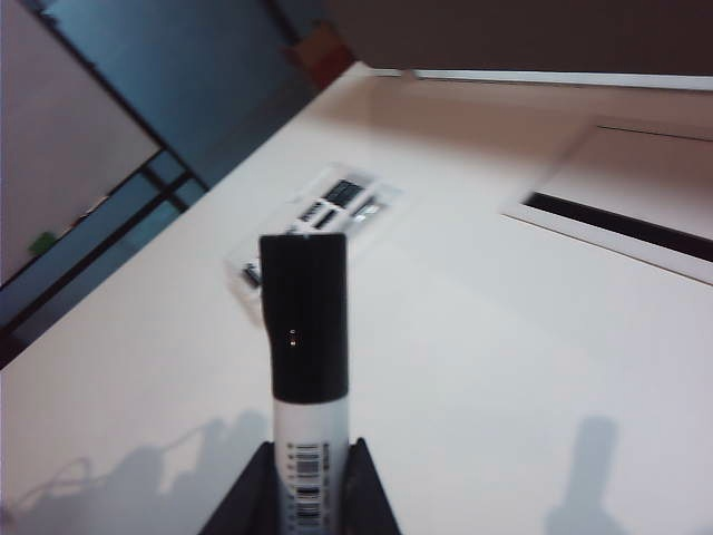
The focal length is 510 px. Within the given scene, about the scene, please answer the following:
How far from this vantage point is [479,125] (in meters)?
0.499

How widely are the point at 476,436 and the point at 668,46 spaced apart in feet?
0.965

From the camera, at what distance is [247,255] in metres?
0.537

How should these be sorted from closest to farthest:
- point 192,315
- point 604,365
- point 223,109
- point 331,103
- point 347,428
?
point 347,428
point 604,365
point 192,315
point 331,103
point 223,109

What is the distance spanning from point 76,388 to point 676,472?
0.584m

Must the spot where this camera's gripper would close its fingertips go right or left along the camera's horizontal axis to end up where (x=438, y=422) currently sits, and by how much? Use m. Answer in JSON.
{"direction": "right", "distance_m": 0.053}

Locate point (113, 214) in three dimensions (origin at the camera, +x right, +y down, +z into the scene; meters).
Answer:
(-1.309, -0.269, 2.668)

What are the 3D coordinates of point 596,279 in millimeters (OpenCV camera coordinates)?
(142, 8, 309)

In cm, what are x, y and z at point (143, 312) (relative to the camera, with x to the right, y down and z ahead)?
(-26.7, 5.7, 61.8)

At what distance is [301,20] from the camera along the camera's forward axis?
2.924 m

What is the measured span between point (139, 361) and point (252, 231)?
0.190 metres

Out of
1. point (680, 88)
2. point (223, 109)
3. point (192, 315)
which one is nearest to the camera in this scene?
point (680, 88)

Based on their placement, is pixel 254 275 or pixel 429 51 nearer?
pixel 254 275

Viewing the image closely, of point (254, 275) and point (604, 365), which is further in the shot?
point (254, 275)

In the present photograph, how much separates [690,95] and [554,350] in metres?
0.231

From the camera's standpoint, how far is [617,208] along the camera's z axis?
33.6cm

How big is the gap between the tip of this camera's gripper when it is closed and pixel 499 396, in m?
0.217

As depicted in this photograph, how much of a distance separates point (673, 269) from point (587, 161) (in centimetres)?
12.6

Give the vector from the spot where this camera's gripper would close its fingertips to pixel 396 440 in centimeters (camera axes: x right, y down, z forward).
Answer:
(2.9, 6.8, 21.1)

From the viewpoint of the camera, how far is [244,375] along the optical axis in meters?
0.430

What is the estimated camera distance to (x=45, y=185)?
2.129 meters

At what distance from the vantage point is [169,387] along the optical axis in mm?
478

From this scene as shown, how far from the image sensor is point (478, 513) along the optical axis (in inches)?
9.96

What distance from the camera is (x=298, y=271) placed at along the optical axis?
0.288 ft

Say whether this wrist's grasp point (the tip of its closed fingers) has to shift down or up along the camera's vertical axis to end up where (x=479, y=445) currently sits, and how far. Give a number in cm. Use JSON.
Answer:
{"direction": "down", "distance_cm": 6.0}

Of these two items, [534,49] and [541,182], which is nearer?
[541,182]

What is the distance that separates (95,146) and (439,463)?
2.320 m
